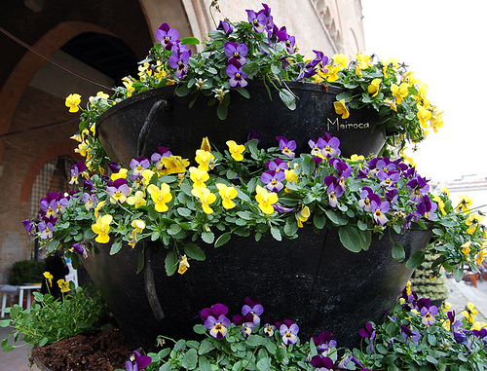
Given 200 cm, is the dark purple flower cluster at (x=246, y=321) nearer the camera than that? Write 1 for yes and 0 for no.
1
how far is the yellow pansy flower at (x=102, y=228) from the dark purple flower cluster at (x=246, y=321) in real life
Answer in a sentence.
The dark purple flower cluster at (x=246, y=321) and the yellow pansy flower at (x=102, y=228) are 24.5 cm apart.
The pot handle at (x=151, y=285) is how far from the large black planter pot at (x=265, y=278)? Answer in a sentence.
The vector from the large black planter pot at (x=265, y=278) to the pot handle at (x=151, y=285) has a length of 16.5 cm.
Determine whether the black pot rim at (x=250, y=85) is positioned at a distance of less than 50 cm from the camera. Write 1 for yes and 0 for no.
0
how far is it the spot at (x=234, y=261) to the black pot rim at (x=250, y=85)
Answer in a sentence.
As the crow flies, the spot at (x=234, y=261) to the black pot rim at (x=250, y=85) is 28.3 cm.
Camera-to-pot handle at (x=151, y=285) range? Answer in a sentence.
The pot handle at (x=151, y=285) has a depth from the camera of 80.2 cm.
